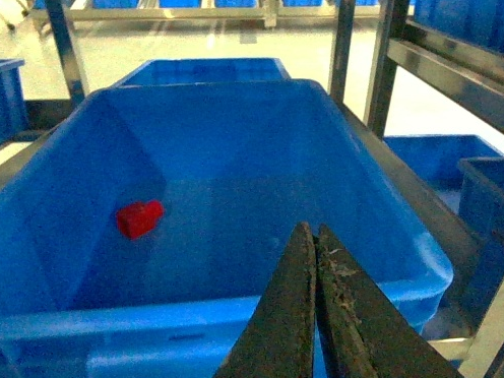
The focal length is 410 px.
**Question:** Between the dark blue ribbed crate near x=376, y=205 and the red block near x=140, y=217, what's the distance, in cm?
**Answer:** approx 32.1 centimetres

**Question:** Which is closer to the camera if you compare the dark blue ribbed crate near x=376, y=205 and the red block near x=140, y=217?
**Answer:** Pretty sure it's the dark blue ribbed crate.

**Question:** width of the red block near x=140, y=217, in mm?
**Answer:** The red block near x=140, y=217: about 43 millimetres.

